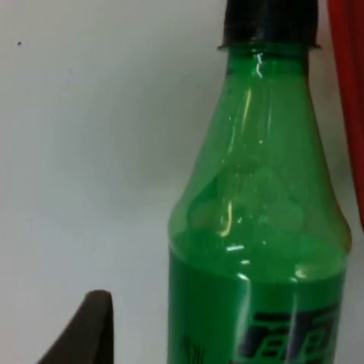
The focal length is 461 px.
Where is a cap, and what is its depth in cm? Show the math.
Pixel: (271, 21)
Edges: (223, 23), (316, 23)
Size in pixels = 316 - 223 = 93 px
Physical size ~ 2.8 cm
Distance = focal length * physical size / size in pixels = 461 * 2.8 / 93 = 13.9 cm
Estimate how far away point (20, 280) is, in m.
0.20
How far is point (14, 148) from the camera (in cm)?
18.8
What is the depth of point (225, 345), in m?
0.14
